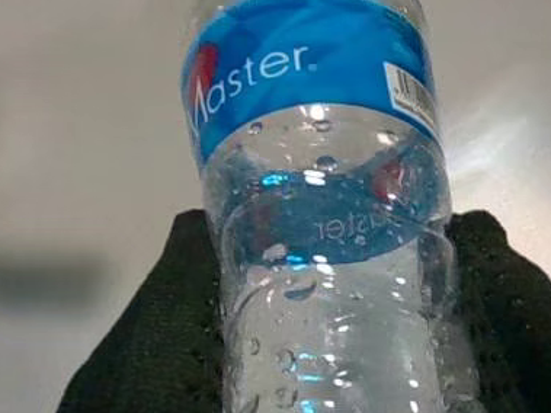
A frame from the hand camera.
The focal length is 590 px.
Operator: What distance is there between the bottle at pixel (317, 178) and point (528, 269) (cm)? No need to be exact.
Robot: It comes to 3cm.
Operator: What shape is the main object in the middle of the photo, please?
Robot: Roughly cylindrical
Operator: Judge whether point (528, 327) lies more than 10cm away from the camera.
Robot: nope
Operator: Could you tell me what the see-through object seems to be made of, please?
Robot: It seems to be made of clear plastic.
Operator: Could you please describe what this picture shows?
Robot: A clear bottle with a blue "Master" label and droplets inside sits between two dark, textured gripper fingers, against a plain greyish surface.
